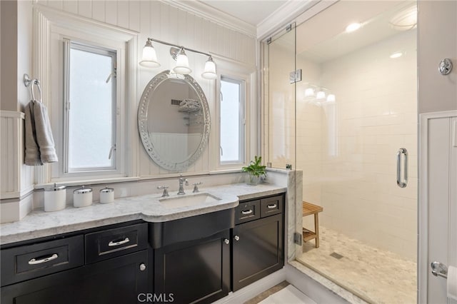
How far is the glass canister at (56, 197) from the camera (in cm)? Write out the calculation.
Endpoints: (54, 183), (54, 211)
Real span ~ 18.5 cm
Apparent span = 211 - 183 = 28 px
Focal length ~ 200 px
Distance = focal length * real span / apparent span = 200 * 18.5 / 28 = 132.1 cm
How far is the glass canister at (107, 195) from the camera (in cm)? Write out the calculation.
Endpoints: (106, 186), (106, 203)
Real span ~ 12.7 cm
Apparent span = 203 - 186 = 17 px
Distance = focal length * real span / apparent span = 200 * 12.7 / 17 = 149.4 cm
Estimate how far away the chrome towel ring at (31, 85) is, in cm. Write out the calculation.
Endpoints: (27, 74), (32, 100)
Real span ~ 17.2 cm
Apparent span = sqrt((32 - 27)**2 + (100 - 74)**2) = 26 px
Distance = focal length * real span / apparent span = 200 * 17.2 / 26 = 132.3 cm
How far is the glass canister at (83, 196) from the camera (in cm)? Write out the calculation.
Endpoints: (83, 185), (83, 207)
Real span ~ 15.0 cm
Apparent span = 207 - 185 = 22 px
Distance = focal length * real span / apparent span = 200 * 15.0 / 22 = 136.4 cm
